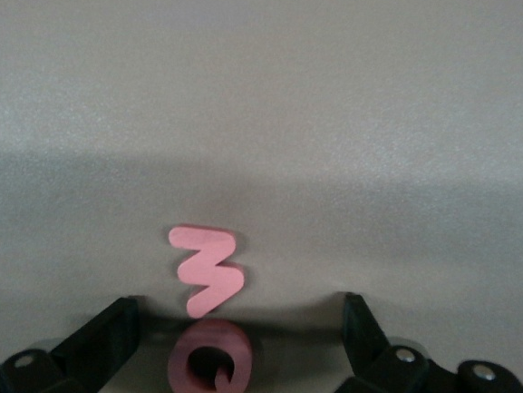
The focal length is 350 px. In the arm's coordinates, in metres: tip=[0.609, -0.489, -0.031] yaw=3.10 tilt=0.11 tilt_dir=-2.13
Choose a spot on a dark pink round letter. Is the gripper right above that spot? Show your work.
Dark pink round letter: at (211, 358)
Spot straight below the gripper: (239, 312)
Gap right in the image ≈ -0.011 m
Gap up in the image ≈ -0.009 m
Image right, in the arm's axes = (cos(yaw), sin(yaw)) = (cos(3.10), sin(3.10)) = (-0.999, 0.042)
Image up, in the arm's axes = (-sin(yaw), cos(yaw)) = (-0.042, -0.999)
Move = gap right × image right + gap up × image up = -0.011 × (-0.999, 0.042) + (-0.009) × (-0.042, -0.999) = (0.011, 0.009) m
Goal = tip + move = (0.609, -0.489) + (0.011, 0.009) = (0.620, -0.480) m
Length of the move = √(0.011² + 0.009²) = 0.014 m
Lined up (within 0.02 m)? 0.014 < 0.02, so yes
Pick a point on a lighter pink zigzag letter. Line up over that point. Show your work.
Lighter pink zigzag letter: at (207, 269)
Spot straight below the gripper: (239, 312)
Gap right in the image ≈ -0.011 m
Gap up in the image ≈ 0.028 m
Image right, in the arm's axes = (cos(yaw), sin(yaw)) = (cos(3.10), sin(3.10)) = (-0.999, 0.042)
Image up, in the arm's axes = (-sin(yaw), cos(yaw)) = (-0.042, -0.999)
Move = gap right × image right + gap up × image up = -0.011 × (-0.999, 0.042) + 0.028 × (-0.042, -0.999) = (0.010, -0.028) m
Goal = tip + move = (0.609, -0.489) + (0.010, -0.028) = (0.619, -0.517) m
Length of the move = √(0.010² + (-0.028)²) = 0.030 m
Lined up before moving (within 0.02 m)? 0.030 ≥ 0.02, so no
